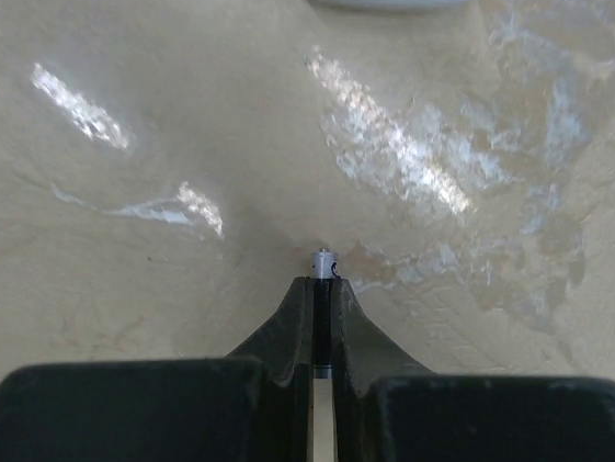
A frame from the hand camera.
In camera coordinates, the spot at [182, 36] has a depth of one hundred thirty-seven millimetres.
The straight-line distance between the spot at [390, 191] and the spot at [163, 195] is eighty millimetres.
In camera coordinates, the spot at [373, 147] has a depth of one hundred fifty-one millimetres.
